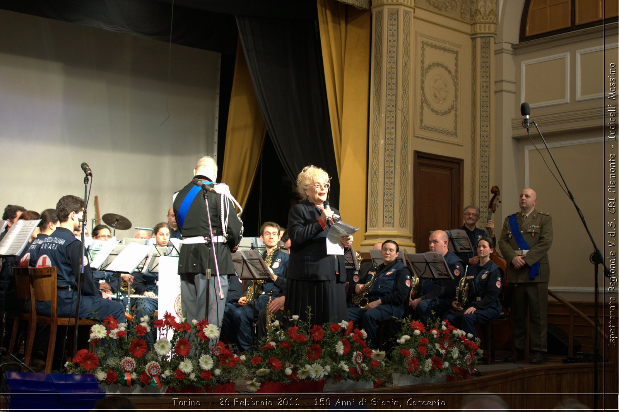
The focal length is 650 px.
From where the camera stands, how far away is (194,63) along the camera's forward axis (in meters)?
9.97

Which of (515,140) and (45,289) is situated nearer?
(45,289)

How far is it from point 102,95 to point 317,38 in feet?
10.1

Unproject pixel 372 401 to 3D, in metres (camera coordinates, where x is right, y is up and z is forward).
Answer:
(0.41, -1.28, 4.28)

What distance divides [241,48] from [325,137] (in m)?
2.02

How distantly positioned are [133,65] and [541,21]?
587 cm

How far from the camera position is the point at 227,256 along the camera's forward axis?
4648 millimetres

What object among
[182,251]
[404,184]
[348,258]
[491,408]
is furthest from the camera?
[404,184]

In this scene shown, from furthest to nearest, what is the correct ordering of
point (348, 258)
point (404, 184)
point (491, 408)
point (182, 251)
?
point (404, 184), point (348, 258), point (182, 251), point (491, 408)

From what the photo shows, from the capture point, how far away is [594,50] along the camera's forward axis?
8656 millimetres

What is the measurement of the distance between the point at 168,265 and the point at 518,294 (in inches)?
147

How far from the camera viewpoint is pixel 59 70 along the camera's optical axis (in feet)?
28.8

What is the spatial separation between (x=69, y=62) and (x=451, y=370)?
6.68 m

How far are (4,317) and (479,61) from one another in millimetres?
7019

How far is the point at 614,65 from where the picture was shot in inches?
334

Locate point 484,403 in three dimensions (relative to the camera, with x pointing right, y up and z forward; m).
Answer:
(0.53, -0.60, 1.98)

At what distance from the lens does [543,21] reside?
9305mm

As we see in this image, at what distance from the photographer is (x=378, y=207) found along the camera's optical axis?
828 cm

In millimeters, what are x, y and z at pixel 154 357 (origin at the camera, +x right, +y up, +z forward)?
(-960, -942, 4059)

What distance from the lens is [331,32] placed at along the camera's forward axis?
860 centimetres

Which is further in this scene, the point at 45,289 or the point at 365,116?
the point at 365,116

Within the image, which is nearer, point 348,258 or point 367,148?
point 348,258

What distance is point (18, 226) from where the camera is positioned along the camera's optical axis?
17.2ft
